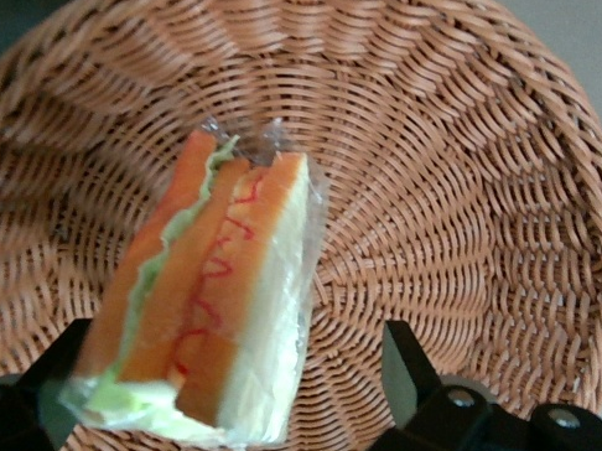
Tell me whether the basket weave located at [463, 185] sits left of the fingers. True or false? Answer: false
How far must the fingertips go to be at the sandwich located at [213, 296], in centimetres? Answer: 3.8 centimetres
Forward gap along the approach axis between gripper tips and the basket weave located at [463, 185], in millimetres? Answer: 77 millimetres
